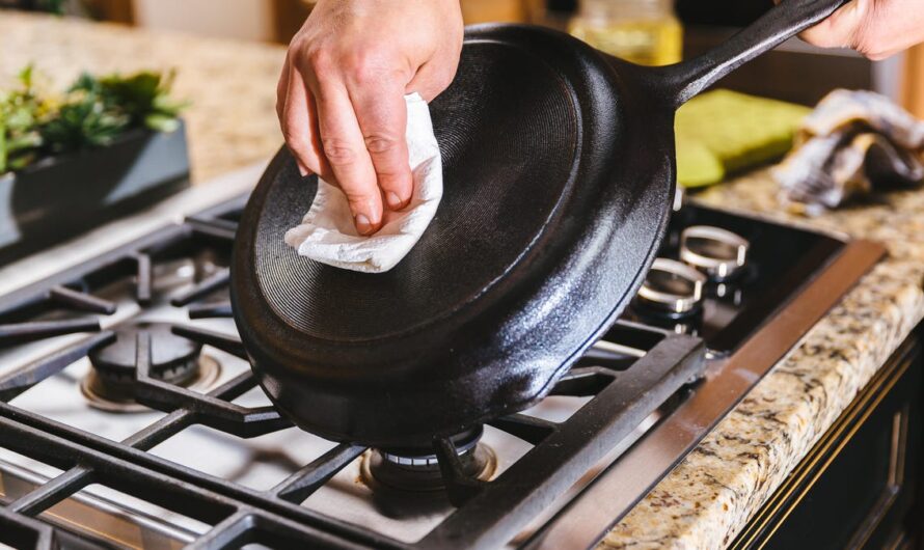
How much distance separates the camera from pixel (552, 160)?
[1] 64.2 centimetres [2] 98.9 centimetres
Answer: 2
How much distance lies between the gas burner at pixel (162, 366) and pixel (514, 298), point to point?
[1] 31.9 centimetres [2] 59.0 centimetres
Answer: 1
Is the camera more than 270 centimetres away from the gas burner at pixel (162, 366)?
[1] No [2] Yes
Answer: 1
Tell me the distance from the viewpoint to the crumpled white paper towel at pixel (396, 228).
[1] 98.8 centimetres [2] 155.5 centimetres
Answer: 1
